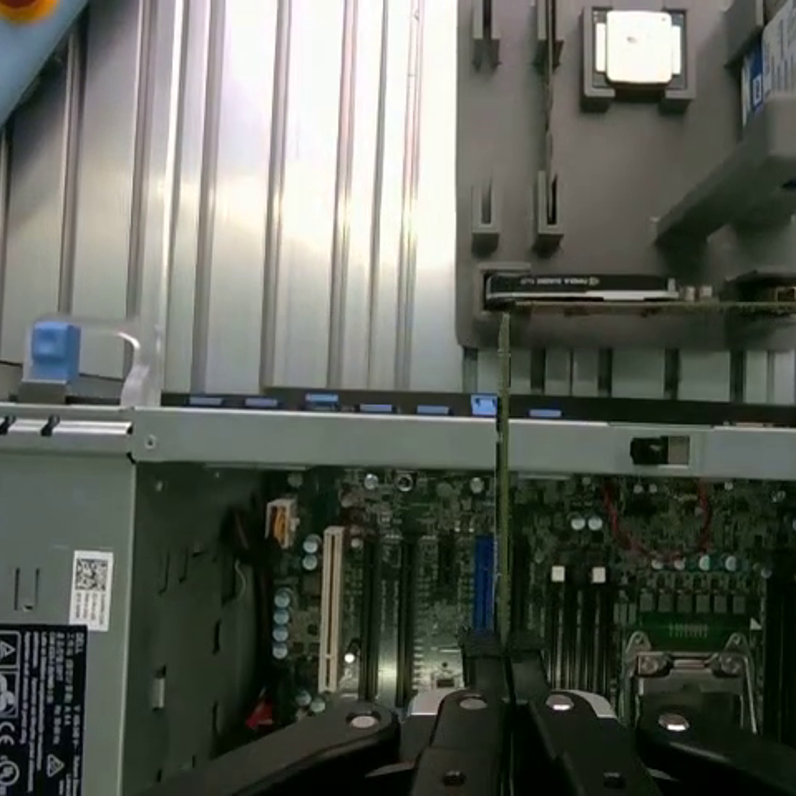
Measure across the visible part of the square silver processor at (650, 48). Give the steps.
True size ~ 4.8 cm
Endpoints: (597, 48), (680, 48)
Size in the image = 680 - 597 = 83 px
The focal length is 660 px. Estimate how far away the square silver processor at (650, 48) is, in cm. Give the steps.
Distance from the camera = focal length * true size / size in the image = 660 * 4.8 / 83 = 38.2 cm
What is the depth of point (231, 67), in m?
0.386
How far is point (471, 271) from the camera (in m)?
0.378
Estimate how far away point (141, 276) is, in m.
0.380
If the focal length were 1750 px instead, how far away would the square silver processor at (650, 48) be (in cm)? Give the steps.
Distance from the camera = focal length * true size / size in the image = 1750 * 4.8 / 83 = 101.2 cm
